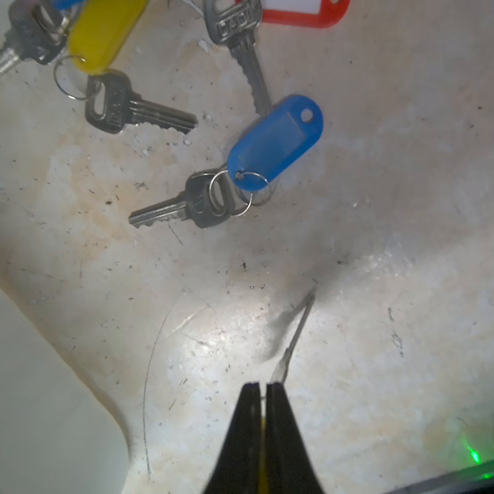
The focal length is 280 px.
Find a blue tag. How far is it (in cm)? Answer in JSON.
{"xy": [287, 132], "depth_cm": 12.2}
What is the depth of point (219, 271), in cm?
14.2
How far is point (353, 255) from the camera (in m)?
0.14
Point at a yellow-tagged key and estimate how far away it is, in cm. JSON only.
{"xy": [109, 17], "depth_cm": 12.0}
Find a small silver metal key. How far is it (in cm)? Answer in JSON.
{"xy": [232, 24], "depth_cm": 11.9}
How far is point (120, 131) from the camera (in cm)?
13.2
